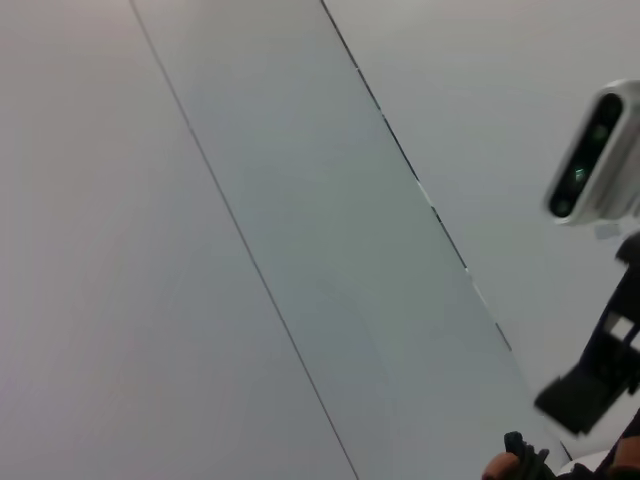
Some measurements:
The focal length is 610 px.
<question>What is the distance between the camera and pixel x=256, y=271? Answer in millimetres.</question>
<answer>575 millimetres</answer>
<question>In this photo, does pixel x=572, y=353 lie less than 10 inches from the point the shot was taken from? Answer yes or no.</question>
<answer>no</answer>
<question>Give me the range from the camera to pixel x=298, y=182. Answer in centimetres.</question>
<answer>67.0 centimetres</answer>
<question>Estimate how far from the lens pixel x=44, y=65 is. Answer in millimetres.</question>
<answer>526 millimetres</answer>
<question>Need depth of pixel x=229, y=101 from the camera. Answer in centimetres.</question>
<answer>65.6 centimetres</answer>
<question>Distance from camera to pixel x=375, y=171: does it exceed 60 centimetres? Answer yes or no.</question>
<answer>yes</answer>
